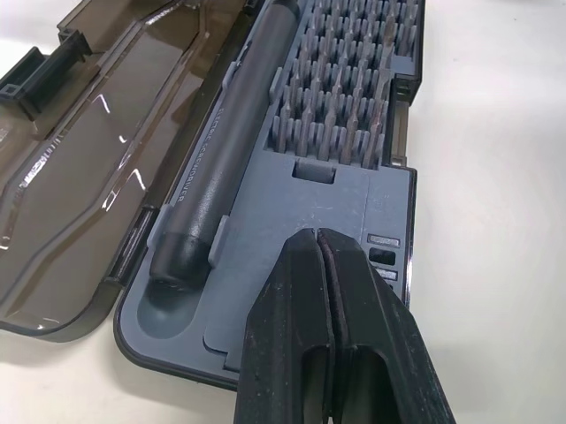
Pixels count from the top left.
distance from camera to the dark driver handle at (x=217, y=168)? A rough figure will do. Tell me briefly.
The dark driver handle at (x=217, y=168) sits 11 centimetres from the camera.
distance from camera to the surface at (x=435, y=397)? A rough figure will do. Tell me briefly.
The surface at (x=435, y=397) sits 5 centimetres from the camera.
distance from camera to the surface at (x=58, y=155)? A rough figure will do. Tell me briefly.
The surface at (x=58, y=155) sits 14 centimetres from the camera.
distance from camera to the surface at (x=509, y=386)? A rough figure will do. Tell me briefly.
The surface at (x=509, y=386) sits 10 centimetres from the camera.
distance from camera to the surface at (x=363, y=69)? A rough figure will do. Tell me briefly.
The surface at (x=363, y=69) sits 15 centimetres from the camera.
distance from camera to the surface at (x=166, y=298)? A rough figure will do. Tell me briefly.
The surface at (x=166, y=298) sits 10 centimetres from the camera.
